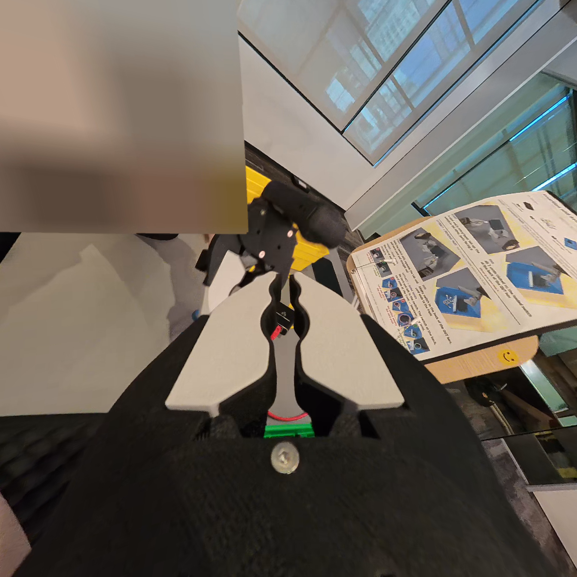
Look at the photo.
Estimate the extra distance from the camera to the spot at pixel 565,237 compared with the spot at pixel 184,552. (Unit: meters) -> about 0.41 metres
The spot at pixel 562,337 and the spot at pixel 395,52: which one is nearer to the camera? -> the spot at pixel 395,52
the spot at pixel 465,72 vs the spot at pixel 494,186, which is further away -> the spot at pixel 494,186
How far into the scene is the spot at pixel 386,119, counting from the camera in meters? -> about 2.91 metres
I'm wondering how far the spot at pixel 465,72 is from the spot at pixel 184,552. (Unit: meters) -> about 4.07 metres
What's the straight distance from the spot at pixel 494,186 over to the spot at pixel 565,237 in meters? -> about 4.95 metres
